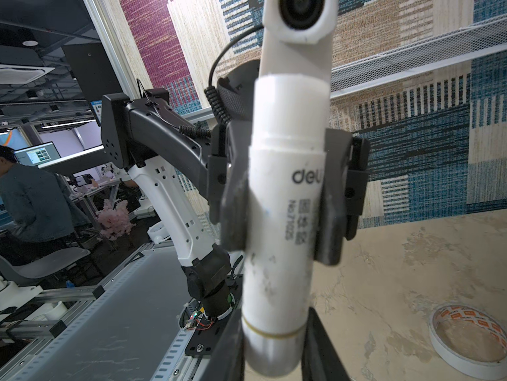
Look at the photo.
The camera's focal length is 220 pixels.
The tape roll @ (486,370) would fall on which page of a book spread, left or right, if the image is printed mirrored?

left

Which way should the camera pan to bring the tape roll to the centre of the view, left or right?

right

